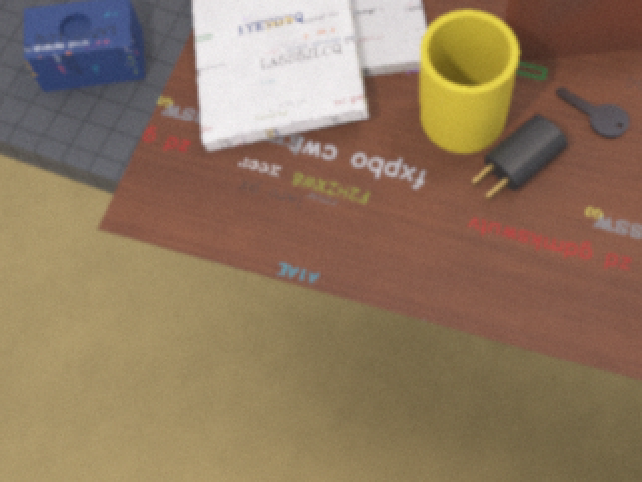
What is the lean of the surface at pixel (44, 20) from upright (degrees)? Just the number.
90
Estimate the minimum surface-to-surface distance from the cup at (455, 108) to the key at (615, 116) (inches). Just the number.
1.4
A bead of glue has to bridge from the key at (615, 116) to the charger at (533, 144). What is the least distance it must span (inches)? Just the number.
1.0
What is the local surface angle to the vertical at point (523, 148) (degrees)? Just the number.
89
